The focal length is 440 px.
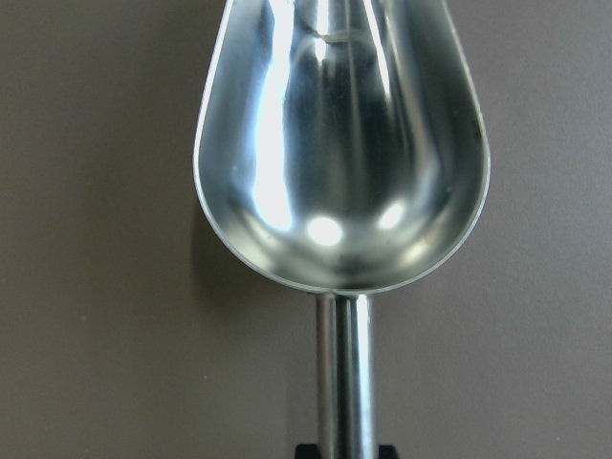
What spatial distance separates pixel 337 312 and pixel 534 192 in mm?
111

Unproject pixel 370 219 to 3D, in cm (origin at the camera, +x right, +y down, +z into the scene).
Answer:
(2.3, -0.3, 15.8)

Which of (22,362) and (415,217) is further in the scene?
(22,362)

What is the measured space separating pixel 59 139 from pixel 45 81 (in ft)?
0.084

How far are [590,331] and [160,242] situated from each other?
0.185 m

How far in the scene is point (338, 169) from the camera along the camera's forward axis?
0.535 feet

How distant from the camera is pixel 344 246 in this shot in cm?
15.4

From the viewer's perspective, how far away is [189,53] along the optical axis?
7.43 inches

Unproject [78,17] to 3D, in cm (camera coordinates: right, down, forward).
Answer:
(-9.8, -9.0, 18.8)

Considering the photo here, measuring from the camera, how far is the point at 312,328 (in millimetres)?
185

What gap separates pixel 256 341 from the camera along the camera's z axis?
184 mm

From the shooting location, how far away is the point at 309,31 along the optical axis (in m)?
0.169

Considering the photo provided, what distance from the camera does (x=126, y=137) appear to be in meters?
0.186

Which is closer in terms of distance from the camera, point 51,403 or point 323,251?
point 323,251

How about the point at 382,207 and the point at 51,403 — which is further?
the point at 51,403

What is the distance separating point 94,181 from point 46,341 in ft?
0.227

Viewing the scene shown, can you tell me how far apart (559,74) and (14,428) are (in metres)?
0.274

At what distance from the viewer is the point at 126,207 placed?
18.5 cm

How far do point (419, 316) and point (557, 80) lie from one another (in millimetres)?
118

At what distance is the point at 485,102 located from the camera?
0.191m

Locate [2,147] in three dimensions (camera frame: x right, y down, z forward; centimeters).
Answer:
(-12.8, -3.4, 18.5)
